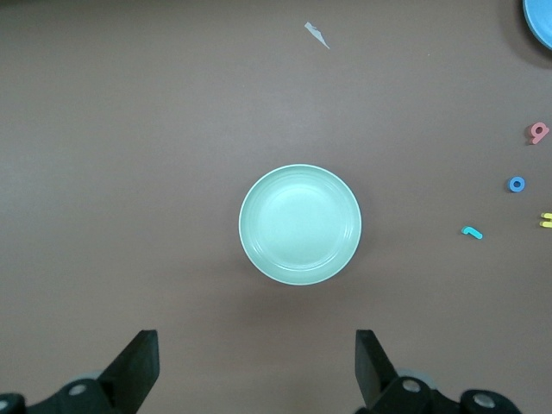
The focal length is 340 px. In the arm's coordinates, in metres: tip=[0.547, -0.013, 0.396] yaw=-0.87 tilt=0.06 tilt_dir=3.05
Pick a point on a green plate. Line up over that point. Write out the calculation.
Green plate: pixel (299, 215)
Spot straight below the gripper: (282, 217)
Error right in the picture ≈ 0.028 m
Error up in the picture ≈ 0.002 m
Picture right, in the arm's axes = (cos(yaw), sin(yaw)) = (cos(-0.87), sin(-0.87)) = (0.645, -0.764)
Picture up, in the arm's axes = (-sin(yaw), cos(yaw)) = (0.764, 0.645)
Move = error right · picture right + error up · picture up = 0.028 · (0.645, -0.764) + 0.002 · (0.764, 0.645) = (0.020, -0.020) m
Goal = tip + move = (0.547, -0.013) + (0.020, -0.020) = (0.567, -0.033) m
Length of the move = √(0.020² + (-0.020)²) = 0.028 m
Lined up before moving (within 0.02 m)? 0.028 ≥ 0.02, so no
